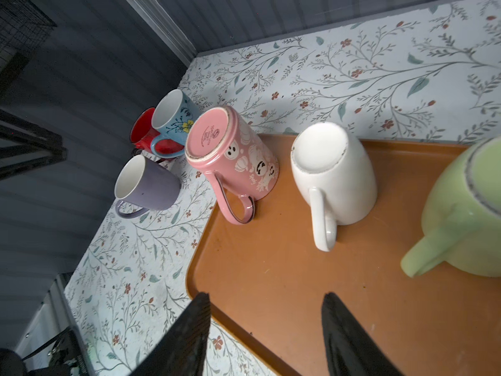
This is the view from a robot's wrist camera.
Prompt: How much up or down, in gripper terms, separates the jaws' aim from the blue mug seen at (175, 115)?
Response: up by 2.6 centimeters

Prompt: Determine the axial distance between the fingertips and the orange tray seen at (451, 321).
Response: 5.0 centimeters

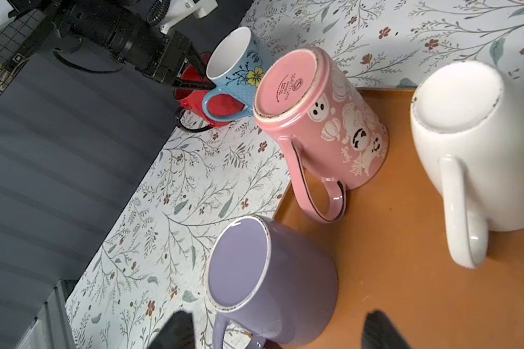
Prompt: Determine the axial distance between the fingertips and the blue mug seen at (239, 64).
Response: 35.9 centimeters

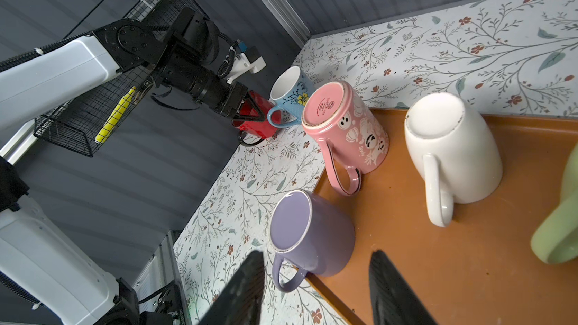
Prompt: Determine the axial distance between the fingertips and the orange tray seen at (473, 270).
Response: 8.1 centimeters

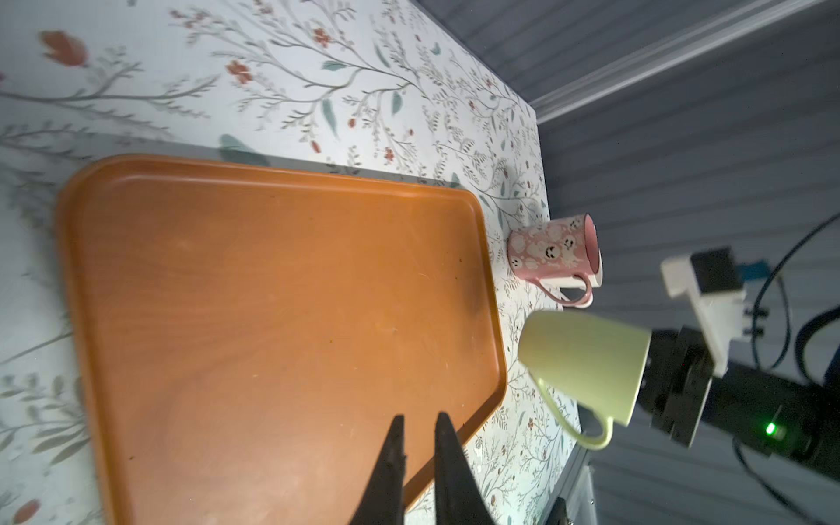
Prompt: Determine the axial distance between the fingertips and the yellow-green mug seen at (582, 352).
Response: 14.0 centimeters

